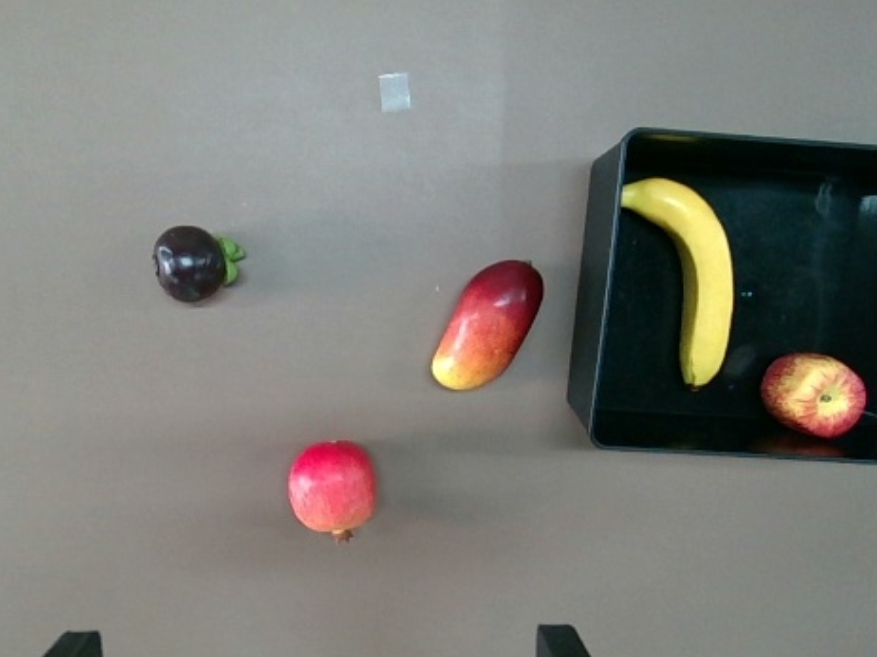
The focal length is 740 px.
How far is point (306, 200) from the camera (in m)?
0.625
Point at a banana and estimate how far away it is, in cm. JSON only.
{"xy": [701, 274], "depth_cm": 60.4}
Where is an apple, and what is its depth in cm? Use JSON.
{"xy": [813, 395], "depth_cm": 60.0}
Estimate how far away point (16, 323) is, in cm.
64.0
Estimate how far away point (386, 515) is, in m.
0.676
